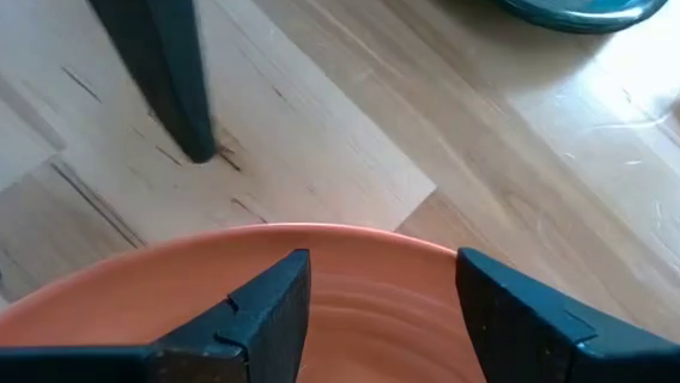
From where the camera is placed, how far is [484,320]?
0.087m

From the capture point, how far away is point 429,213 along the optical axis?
0.149m

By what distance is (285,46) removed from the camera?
0.522 ft

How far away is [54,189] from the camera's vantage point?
0.444ft

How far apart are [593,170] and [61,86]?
21.4cm

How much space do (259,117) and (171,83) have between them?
2.51 inches

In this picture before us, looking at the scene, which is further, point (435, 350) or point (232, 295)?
point (435, 350)

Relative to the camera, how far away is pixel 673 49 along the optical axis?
185 mm

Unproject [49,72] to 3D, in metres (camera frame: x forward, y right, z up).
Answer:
(0.145, -0.107, 0.044)

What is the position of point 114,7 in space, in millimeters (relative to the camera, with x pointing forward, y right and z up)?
(90, -52, 42)

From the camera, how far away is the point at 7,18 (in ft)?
0.486

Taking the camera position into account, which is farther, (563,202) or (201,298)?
(563,202)

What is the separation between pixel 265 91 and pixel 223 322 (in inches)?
4.27

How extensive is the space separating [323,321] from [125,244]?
0.073 meters

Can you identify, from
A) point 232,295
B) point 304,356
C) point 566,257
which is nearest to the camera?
point 232,295

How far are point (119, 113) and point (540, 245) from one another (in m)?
0.169

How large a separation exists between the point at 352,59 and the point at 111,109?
0.309ft

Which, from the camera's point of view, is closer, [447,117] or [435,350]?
[435,350]

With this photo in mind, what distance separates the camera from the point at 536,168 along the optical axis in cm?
15.9

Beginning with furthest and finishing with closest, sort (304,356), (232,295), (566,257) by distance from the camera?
(566,257) > (304,356) > (232,295)

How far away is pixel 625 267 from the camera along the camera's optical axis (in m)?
0.153

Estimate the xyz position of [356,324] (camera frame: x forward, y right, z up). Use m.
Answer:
(0.134, 0.006, -0.046)

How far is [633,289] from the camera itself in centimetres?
15.1
